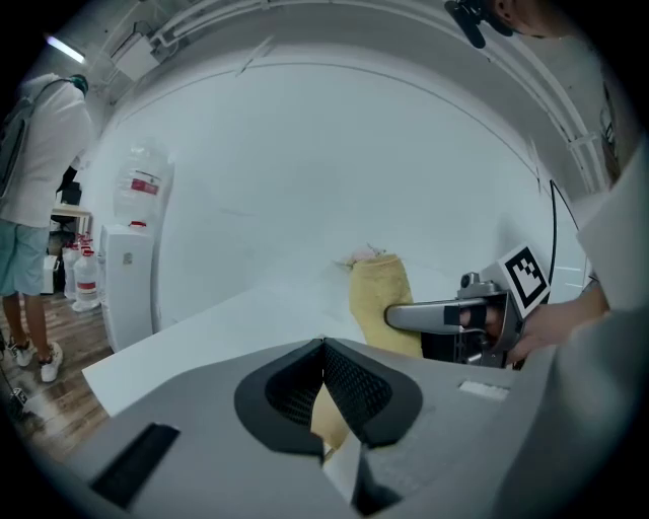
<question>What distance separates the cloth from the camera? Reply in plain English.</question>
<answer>The depth of the cloth is 167 mm.</answer>
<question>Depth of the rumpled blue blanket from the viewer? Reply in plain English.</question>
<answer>This photo doesn't show any rumpled blue blanket.</answer>
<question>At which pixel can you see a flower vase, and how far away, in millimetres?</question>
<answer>I can't answer that: there isn't a flower vase in the photo.</answer>
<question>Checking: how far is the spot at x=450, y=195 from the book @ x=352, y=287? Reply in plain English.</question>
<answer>This image doesn't seem to have a book in it.</answer>
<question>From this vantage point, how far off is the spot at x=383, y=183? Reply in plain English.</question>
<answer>From the viewpoint of this photo, the spot at x=383, y=183 is 592 mm away.</answer>
